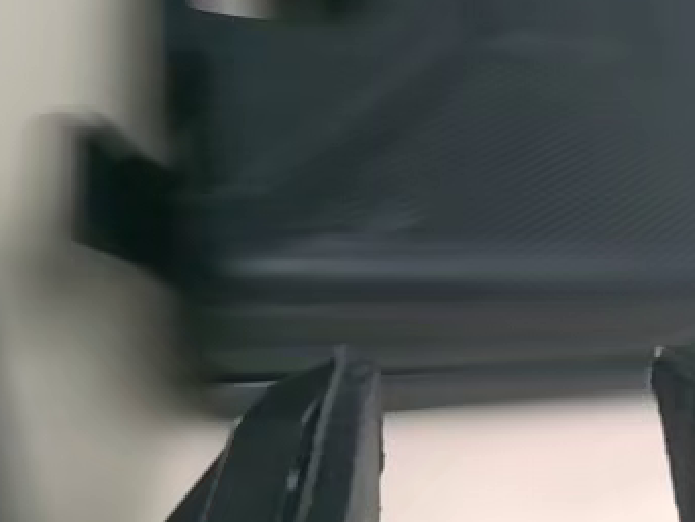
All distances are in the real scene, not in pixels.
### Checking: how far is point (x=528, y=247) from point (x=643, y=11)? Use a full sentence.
The real-world distance between point (x=528, y=247) and point (x=643, y=11) is approximately 9.1 centimeters.

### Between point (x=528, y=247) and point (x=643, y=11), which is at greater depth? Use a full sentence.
Of point (x=528, y=247) and point (x=643, y=11), the one with the larger depth is point (x=643, y=11).

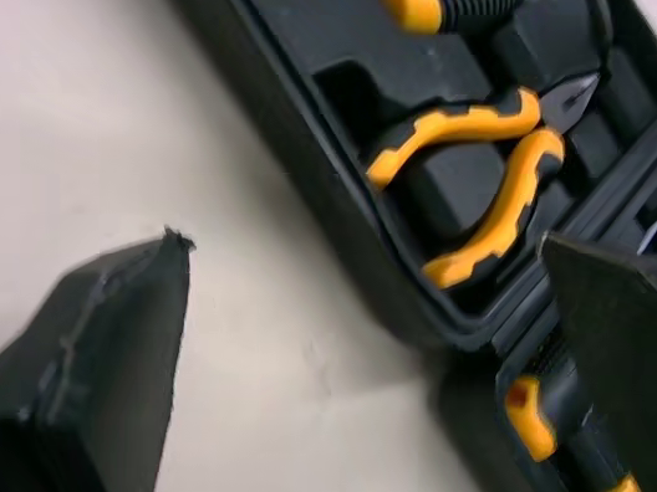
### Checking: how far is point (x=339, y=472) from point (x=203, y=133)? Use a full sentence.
The real-world distance between point (x=339, y=472) and point (x=203, y=133) is approximately 10.0 centimeters.

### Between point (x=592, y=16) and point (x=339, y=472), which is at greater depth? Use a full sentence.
Of point (x=592, y=16) and point (x=339, y=472), the one with the larger depth is point (x=592, y=16).

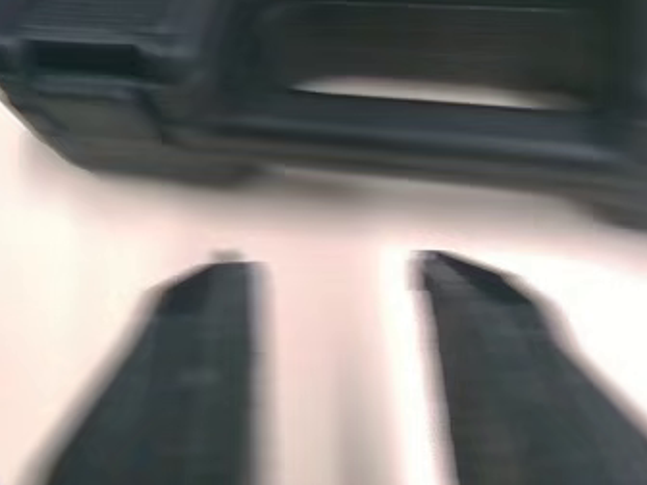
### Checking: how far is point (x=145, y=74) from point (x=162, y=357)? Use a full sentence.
The real-world distance between point (x=145, y=74) and point (x=162, y=357) is approximately 11.8 centimeters.

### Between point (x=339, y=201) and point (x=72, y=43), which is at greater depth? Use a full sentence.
Of point (x=339, y=201) and point (x=72, y=43), the one with the larger depth is point (x=339, y=201).

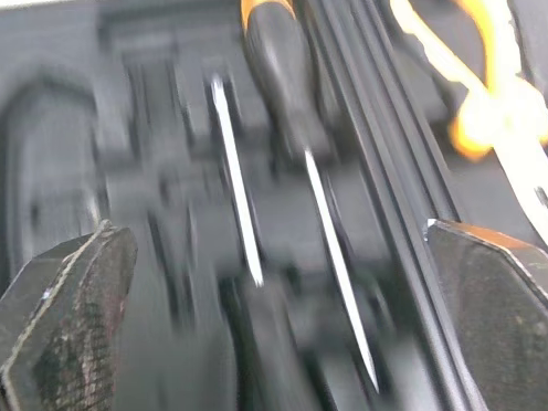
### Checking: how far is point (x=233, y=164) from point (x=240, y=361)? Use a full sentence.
The real-world distance between point (x=233, y=164) and point (x=240, y=361) is approximately 6.9 centimeters.

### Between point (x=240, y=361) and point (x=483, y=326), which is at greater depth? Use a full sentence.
Of point (x=240, y=361) and point (x=483, y=326), the one with the larger depth is point (x=240, y=361).

